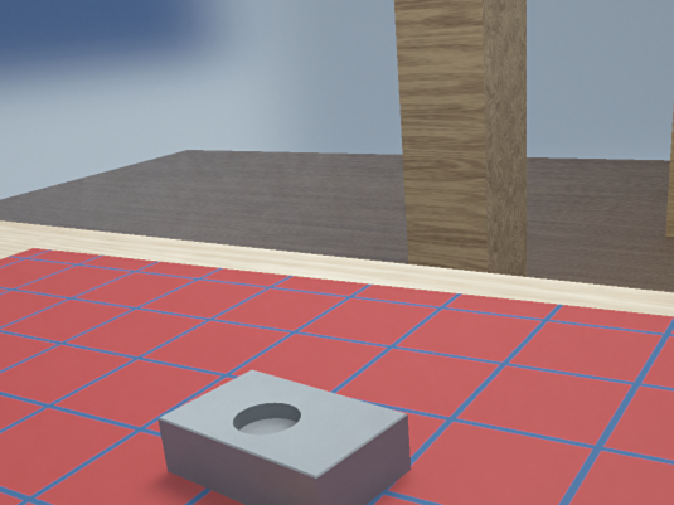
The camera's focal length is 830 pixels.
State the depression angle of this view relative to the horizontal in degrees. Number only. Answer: 16
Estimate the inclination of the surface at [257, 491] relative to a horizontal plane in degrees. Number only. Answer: 90
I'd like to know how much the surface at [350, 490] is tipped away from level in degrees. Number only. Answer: 90
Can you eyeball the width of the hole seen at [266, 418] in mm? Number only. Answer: 23
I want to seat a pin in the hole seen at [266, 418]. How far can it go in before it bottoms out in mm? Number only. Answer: 6
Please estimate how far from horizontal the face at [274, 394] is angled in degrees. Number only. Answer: 0
